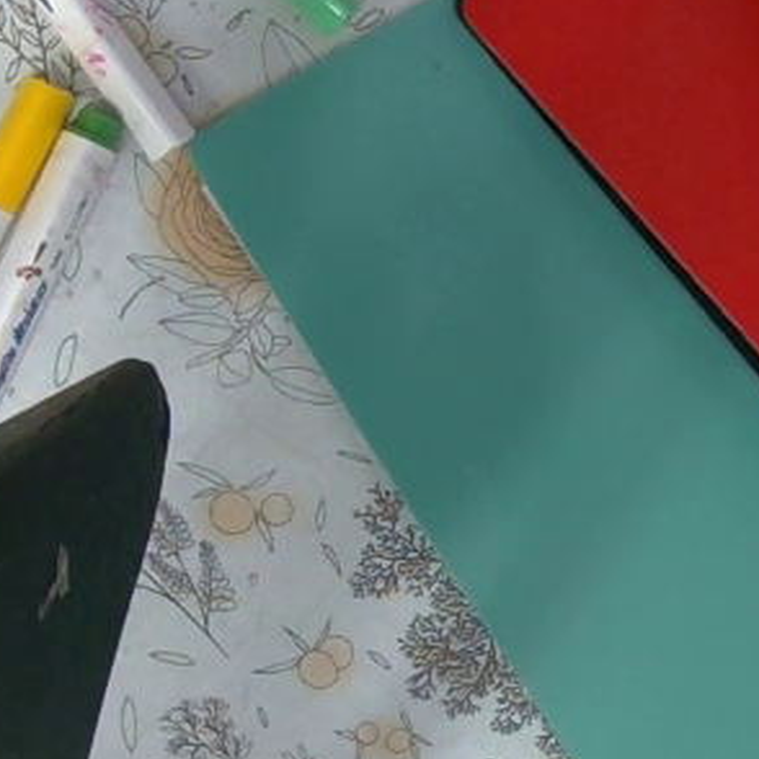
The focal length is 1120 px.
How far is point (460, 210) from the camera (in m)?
0.288
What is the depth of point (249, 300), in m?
0.278
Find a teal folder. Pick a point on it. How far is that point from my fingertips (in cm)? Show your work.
Where the fingertips would meet: pixel (482, 383), depth ≈ 14.9 cm
Teal folder: pixel (579, 432), depth ≈ 29.7 cm
Forward = object depth − fingertip depth = 29.7 − 14.9 = 14.8 cm
Right of the fingertips ≈ 2.5 cm
Down from the fingertips ≈ 3.1 cm
Total distance = √(forward² + right² + down²) = √(14.8² + 2.5² + 3.1²) = 15.3 cm
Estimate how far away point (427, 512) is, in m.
0.288
